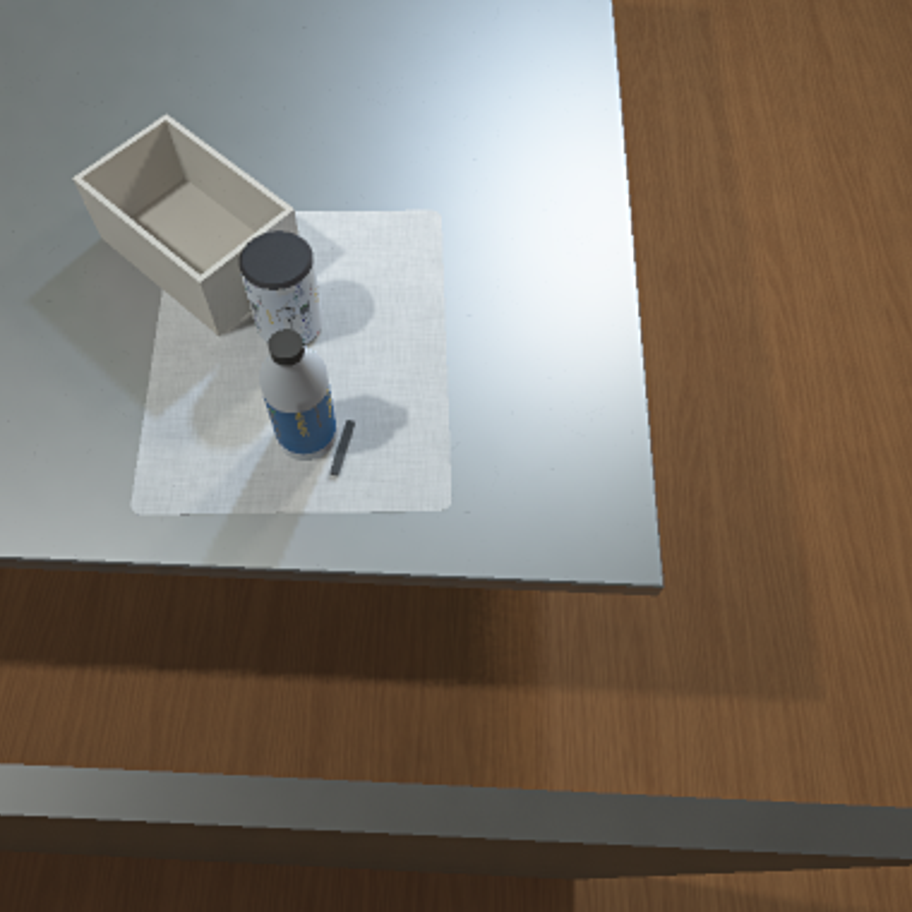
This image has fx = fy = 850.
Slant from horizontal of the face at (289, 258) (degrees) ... 0
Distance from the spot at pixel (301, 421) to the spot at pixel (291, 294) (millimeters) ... 138
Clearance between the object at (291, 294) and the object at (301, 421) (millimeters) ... 73
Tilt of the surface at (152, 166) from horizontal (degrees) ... 90
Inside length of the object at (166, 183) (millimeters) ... 193
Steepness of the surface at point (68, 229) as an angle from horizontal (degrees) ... 0
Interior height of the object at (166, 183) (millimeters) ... 87
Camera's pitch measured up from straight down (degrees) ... 27
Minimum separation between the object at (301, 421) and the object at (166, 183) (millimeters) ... 127
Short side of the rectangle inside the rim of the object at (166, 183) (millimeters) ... 117
